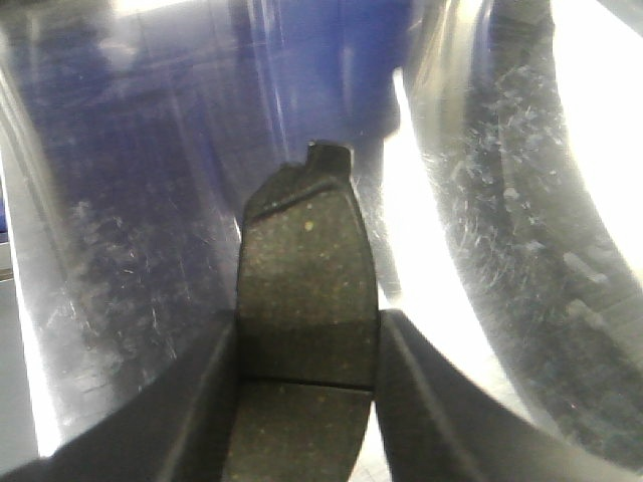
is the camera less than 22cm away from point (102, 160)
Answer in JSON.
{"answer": false}
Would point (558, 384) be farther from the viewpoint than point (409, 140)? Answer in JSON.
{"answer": false}
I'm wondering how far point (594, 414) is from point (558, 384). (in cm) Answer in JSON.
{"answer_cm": 2.0}
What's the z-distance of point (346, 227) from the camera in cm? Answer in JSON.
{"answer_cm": 11.1}
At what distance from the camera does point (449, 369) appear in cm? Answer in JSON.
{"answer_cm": 9.0}
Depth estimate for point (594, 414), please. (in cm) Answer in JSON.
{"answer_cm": 24.6}
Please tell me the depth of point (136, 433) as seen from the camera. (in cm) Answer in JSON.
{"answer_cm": 7.0}
